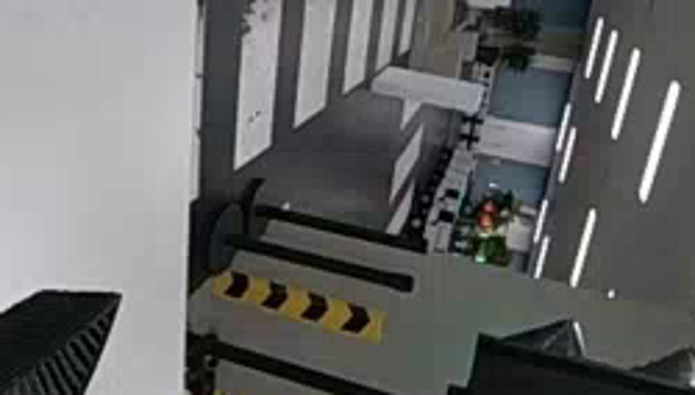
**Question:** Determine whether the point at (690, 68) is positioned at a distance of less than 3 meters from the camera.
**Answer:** No

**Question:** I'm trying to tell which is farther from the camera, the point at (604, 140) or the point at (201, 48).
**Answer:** The point at (604, 140)

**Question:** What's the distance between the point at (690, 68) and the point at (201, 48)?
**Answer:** 5.04 meters

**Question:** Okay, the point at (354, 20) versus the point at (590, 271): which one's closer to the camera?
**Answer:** The point at (354, 20)

